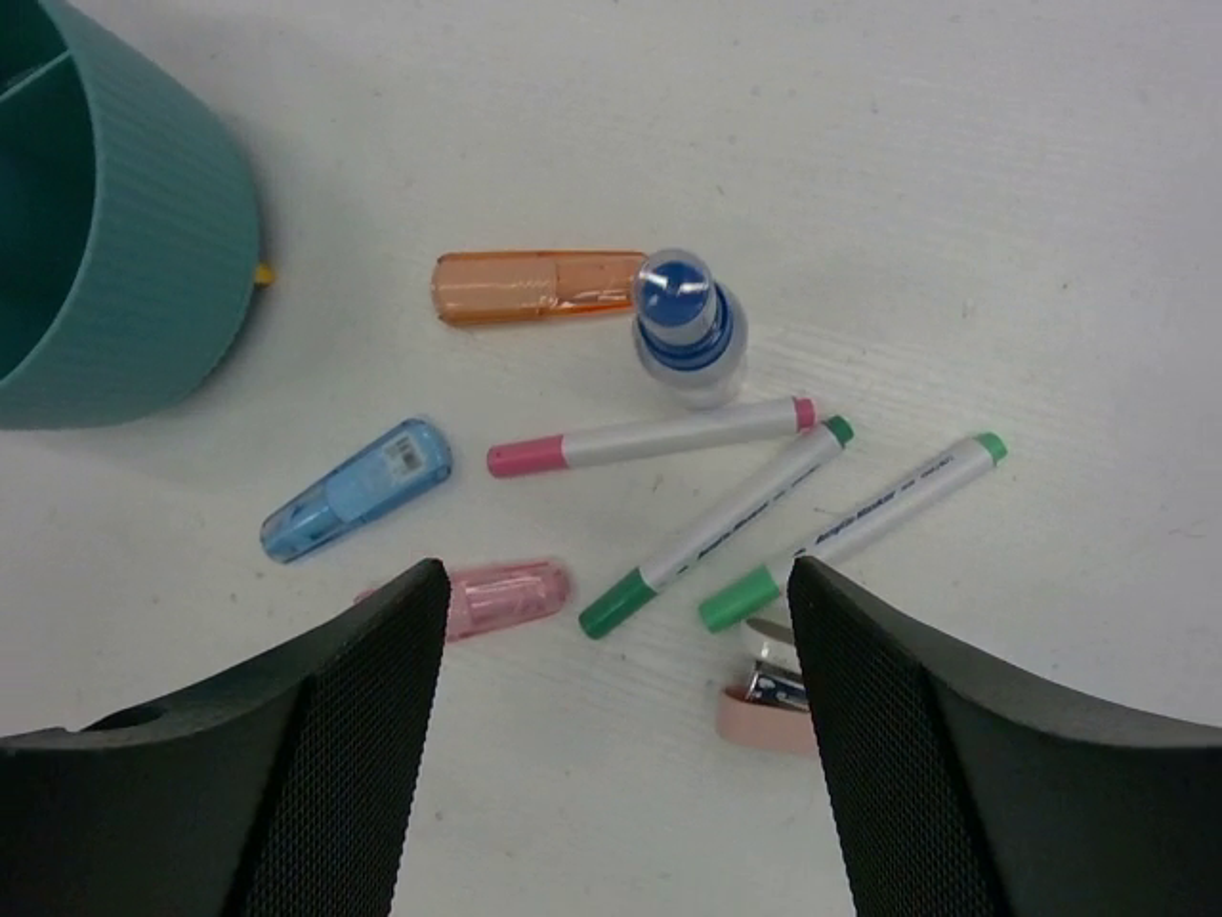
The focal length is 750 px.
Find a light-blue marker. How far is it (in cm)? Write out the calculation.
Position in the image: (358, 491)
Endpoints: (264, 547), (445, 437)
Apparent size = √((445 - 264)² + (547 - 437)²) = 212 px
Real size ≈ 8.6 cm
Depth = focal length × real size / apparent size = 750 × 8.6 / 212 = 30.4 cm
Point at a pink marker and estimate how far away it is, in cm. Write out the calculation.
Position in the image: (501, 597)
Endpoints: (502, 564), (511, 625)
Apparent size = √((511 - 502)² + (625 - 564)²) = 62 px
Real size ≈ 2.3 cm
Depth = focal length × real size / apparent size = 750 × 2.3 / 62 = 27.8 cm
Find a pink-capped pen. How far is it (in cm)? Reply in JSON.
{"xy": [650, 436], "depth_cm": 27.9}
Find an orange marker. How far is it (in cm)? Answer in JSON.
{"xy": [539, 287], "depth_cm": 27.6}
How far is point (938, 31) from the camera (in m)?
0.267
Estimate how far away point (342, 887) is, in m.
0.091
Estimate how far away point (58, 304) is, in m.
0.273
